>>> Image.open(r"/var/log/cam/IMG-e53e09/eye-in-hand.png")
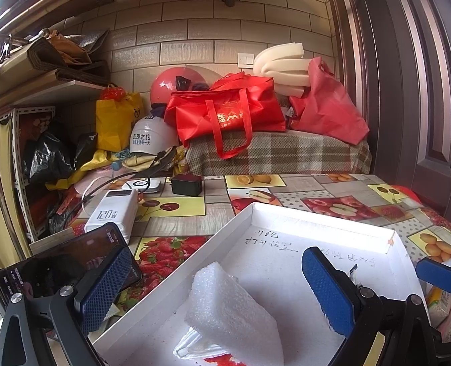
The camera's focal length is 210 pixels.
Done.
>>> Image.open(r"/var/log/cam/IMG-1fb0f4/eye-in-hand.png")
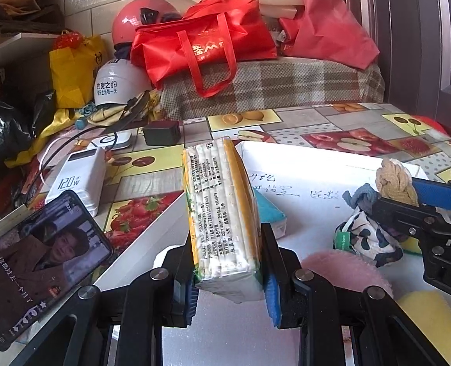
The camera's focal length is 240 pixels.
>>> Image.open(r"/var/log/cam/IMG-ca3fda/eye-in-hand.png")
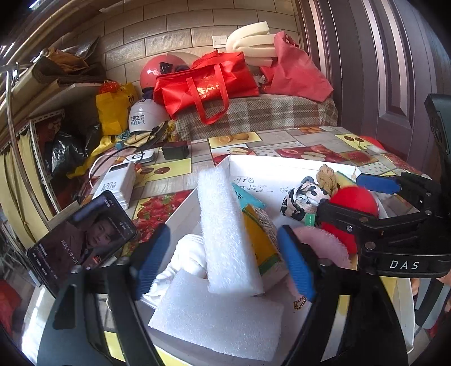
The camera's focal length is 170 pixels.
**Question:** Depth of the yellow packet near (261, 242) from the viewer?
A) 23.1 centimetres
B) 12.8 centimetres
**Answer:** B)

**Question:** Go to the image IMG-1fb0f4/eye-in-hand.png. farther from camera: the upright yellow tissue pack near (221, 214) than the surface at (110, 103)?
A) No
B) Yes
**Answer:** A)

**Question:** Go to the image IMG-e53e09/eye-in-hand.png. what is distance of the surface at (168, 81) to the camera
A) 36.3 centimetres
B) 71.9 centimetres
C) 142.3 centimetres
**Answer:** B)

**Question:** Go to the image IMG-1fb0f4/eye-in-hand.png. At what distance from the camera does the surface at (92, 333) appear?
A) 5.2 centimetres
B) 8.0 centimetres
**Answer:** A)

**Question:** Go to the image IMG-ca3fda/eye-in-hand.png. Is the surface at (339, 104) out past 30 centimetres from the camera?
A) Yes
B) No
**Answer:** A)

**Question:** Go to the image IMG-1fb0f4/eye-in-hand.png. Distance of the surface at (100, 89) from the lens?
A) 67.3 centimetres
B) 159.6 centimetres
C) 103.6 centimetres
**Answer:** A)

